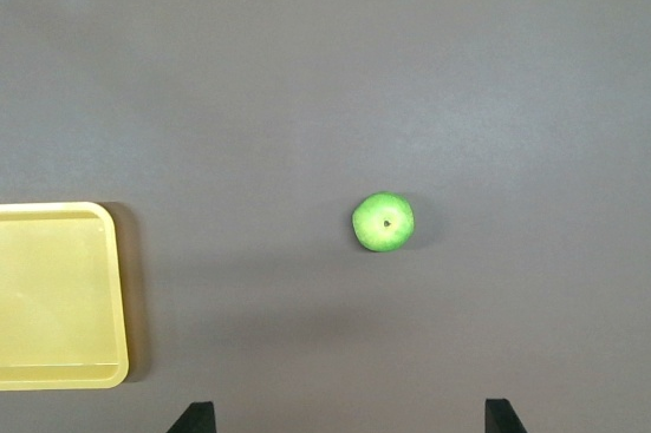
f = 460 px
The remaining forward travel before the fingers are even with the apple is 404 mm.
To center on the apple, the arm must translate right.
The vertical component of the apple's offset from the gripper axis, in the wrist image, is 41 mm up.
